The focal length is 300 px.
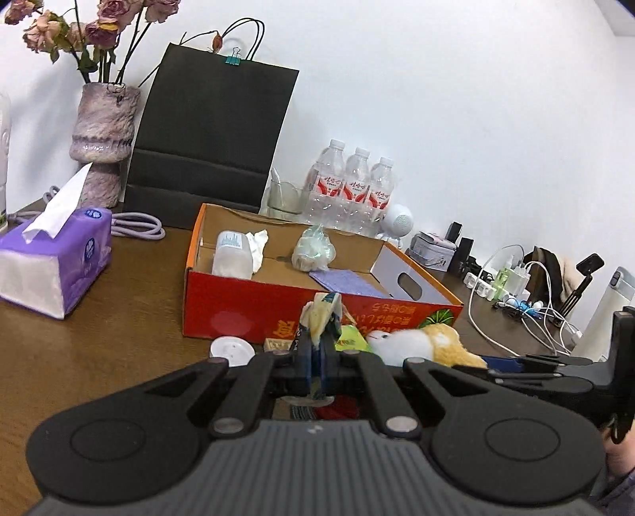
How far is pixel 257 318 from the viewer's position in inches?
10.48

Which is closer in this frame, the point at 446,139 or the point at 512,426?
the point at 512,426

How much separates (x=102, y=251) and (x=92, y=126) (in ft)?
0.924

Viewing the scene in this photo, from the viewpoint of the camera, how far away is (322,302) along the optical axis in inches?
6.10

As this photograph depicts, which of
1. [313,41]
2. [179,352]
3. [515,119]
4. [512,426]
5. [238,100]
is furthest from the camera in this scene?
[515,119]

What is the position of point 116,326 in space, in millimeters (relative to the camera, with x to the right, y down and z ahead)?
(-189, 57, 229)

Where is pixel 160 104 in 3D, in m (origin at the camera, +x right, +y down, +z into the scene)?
(-0.266, -0.276, 0.401)

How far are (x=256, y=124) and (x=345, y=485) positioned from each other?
1.730 feet

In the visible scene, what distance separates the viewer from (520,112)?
709 mm

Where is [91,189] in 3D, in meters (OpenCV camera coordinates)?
(-0.423, -0.143, 0.424)

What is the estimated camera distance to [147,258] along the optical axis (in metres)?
0.359

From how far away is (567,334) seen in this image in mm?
626

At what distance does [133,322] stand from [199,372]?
214 mm

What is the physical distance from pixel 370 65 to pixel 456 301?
1.811ft

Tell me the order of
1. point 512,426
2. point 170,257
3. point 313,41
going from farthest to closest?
point 313,41
point 170,257
point 512,426

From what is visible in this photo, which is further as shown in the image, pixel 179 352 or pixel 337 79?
pixel 337 79

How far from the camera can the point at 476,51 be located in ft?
1.934

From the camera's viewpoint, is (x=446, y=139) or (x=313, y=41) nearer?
(x=313, y=41)

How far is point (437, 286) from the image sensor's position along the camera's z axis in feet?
1.323

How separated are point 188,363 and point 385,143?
0.638 meters

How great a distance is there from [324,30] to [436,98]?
33.4 cm

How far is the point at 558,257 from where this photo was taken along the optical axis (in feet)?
2.991

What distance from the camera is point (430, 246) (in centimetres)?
73.8
